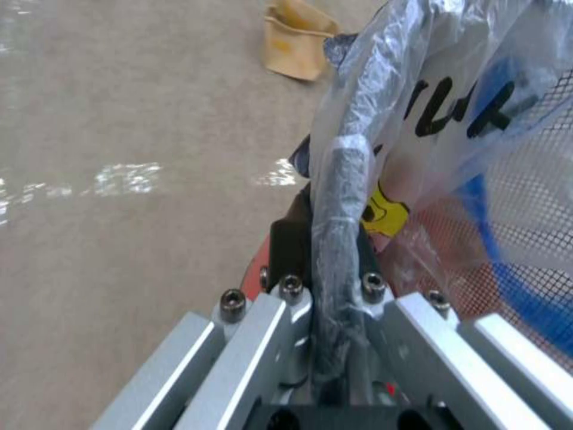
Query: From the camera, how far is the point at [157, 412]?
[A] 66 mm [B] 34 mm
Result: A
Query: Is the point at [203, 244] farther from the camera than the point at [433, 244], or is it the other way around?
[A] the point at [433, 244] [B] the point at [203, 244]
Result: B
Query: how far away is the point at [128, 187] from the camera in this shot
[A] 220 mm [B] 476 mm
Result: B
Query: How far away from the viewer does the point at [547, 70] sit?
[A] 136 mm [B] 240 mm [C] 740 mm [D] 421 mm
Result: A
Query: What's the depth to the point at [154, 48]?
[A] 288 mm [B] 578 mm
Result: B
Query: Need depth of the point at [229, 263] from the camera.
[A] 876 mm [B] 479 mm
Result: B
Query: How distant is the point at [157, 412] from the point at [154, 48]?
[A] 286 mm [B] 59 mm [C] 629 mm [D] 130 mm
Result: C
